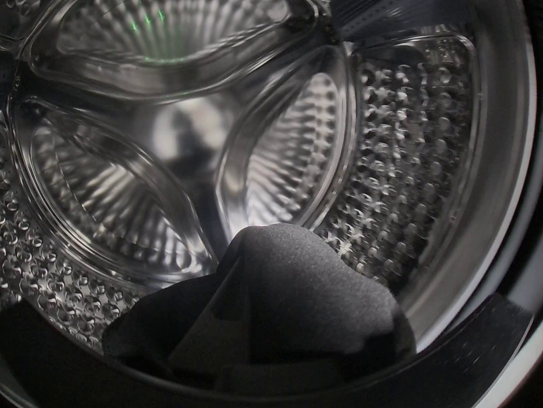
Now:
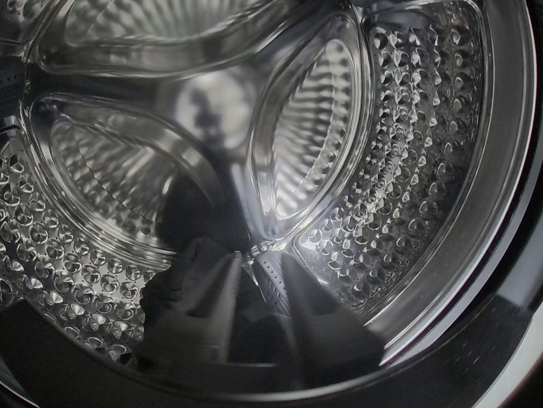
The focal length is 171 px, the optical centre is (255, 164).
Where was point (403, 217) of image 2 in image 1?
[378, 257]
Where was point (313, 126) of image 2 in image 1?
[295, 156]
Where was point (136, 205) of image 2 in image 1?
[105, 219]
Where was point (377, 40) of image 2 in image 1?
[364, 76]
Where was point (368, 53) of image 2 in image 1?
[354, 88]
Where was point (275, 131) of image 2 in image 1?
[251, 160]
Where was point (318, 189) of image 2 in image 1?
[294, 220]
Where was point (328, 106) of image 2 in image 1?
[311, 138]
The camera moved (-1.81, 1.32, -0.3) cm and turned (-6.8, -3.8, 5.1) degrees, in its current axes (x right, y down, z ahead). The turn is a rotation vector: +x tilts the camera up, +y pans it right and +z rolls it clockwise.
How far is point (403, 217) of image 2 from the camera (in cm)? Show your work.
In image 1: (378, 257)
Lens distortion: too large to triangulate
Depth by eye ≈ 17.8 cm
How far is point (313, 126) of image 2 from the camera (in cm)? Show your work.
In image 1: (295, 156)
Lens distortion: small
Without the rotation = (295, 156) rotated by (6.8, 3.8, -5.1) degrees = (306, 131)
Disparity in x = 306 − 313 = -7 px, too small to triangulate
Depth by eye ≈ 25.3 cm
